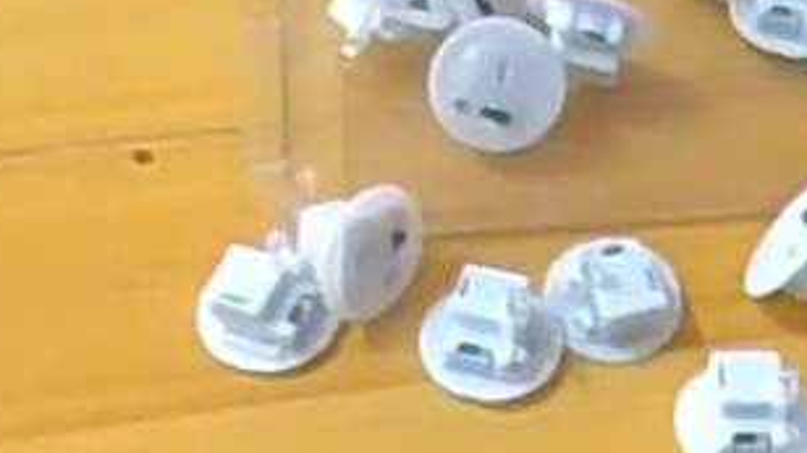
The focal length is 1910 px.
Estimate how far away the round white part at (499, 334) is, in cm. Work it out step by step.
Edges: (417, 335), (562, 334)
Physical size ≈ 3.4 cm
Apparent size = √((562 − 417)² + (335 − 334)²) = 145 px
Depth = focal length × physical size / apparent size = 1910 × 3.4 / 145 = 44.8 cm
